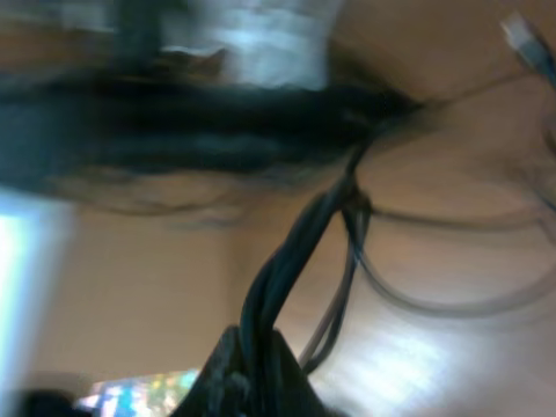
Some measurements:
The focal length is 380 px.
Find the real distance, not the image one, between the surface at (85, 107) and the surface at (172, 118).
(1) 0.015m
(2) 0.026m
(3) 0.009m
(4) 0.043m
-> (4) 0.043m
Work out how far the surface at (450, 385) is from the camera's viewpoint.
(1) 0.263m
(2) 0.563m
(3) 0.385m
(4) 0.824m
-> (3) 0.385m
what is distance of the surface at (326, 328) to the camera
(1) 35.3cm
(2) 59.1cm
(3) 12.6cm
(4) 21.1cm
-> (2) 59.1cm
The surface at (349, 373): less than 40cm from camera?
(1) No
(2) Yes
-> (1) No
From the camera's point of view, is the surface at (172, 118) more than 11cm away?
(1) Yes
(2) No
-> (1) Yes
